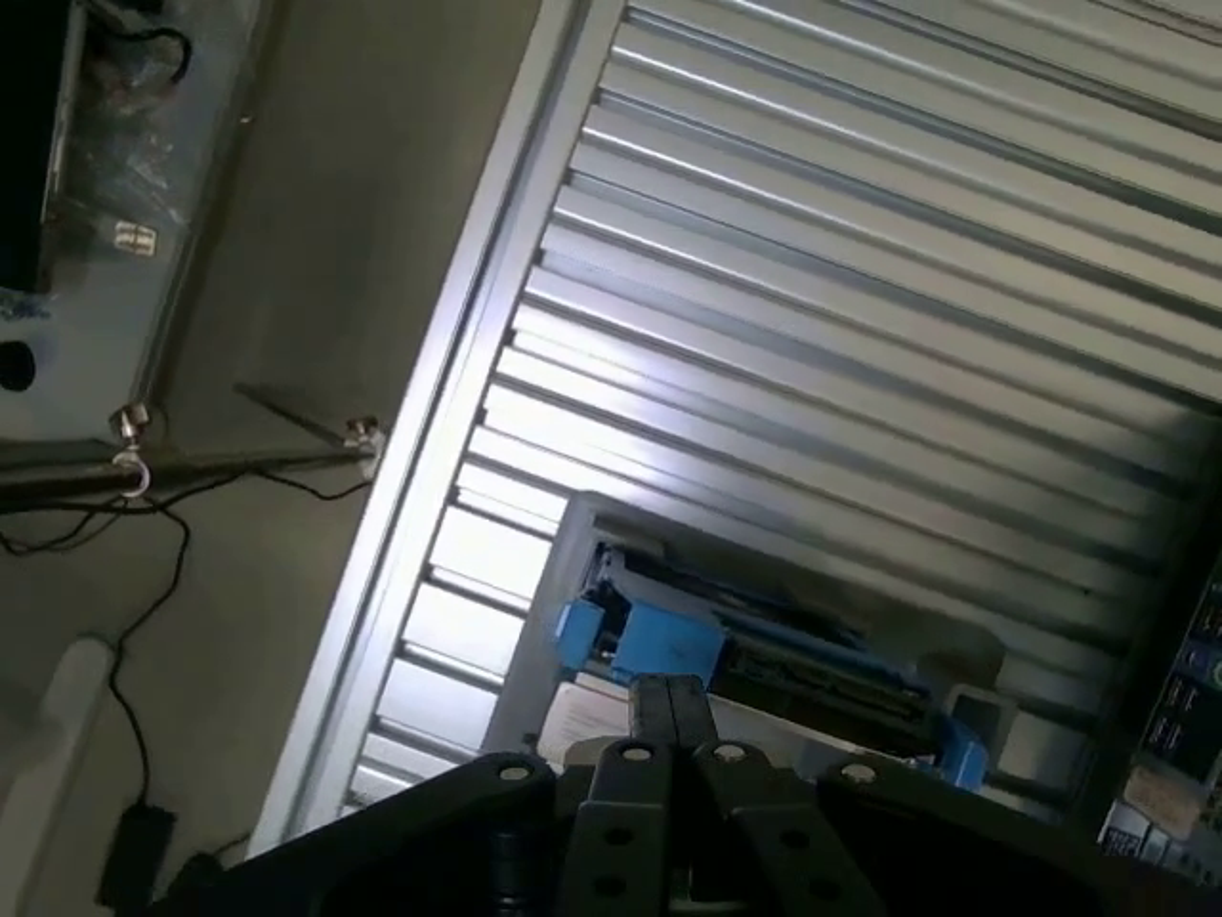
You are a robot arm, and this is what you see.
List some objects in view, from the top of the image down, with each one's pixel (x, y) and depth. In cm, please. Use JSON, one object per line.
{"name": "blue and black device", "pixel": [638, 614], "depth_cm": 19.7}
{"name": "black power adapter", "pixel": [140, 843], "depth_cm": 121.7}

